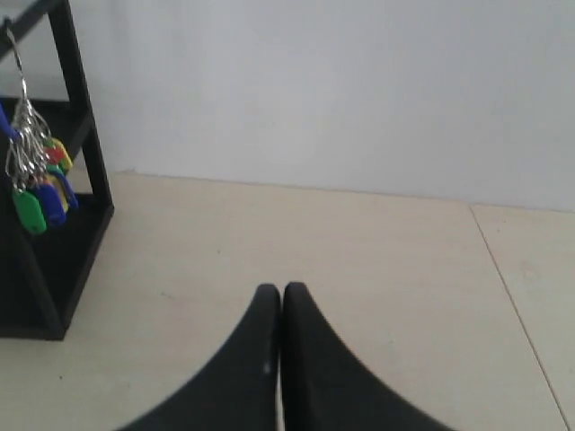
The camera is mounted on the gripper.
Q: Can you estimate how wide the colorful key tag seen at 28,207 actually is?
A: 2.3 cm
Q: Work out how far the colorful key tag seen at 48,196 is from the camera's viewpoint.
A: 40.2 cm
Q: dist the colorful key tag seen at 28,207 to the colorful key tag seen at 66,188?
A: 4.0 cm
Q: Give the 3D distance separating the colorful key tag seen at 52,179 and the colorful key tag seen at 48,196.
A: 1.9 cm
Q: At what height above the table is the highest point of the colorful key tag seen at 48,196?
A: 22.8 cm
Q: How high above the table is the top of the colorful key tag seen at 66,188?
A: 23.2 cm
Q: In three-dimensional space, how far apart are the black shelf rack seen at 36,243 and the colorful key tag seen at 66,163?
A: 22.4 cm
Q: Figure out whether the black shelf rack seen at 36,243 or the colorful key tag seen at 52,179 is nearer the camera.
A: The colorful key tag
